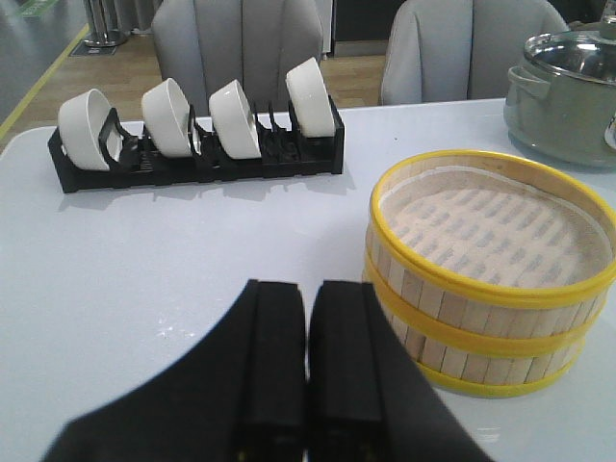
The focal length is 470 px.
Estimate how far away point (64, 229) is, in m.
0.60
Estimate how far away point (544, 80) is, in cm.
69.1
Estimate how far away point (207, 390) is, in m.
0.07
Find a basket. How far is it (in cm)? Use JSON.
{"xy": [491, 269], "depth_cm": 41.5}
